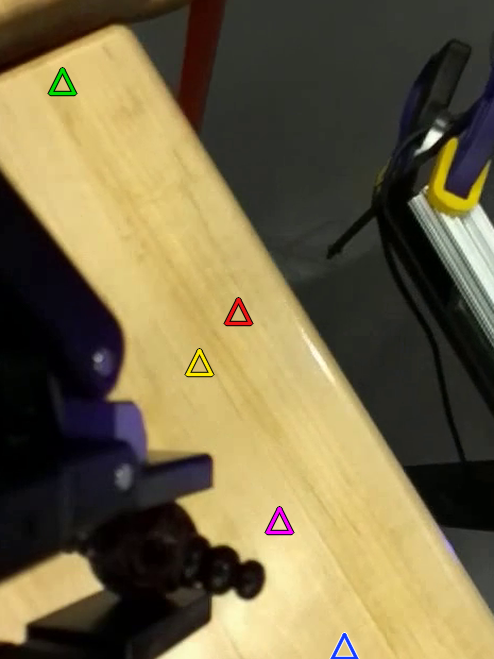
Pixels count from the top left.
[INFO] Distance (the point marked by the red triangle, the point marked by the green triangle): 12.1cm.
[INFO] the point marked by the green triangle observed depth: 33.6cm.
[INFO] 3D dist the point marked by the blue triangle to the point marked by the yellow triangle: 13.0cm.
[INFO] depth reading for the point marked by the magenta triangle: 31.3cm.
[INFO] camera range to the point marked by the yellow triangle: 32.1cm.
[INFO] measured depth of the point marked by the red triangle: 33.0cm.
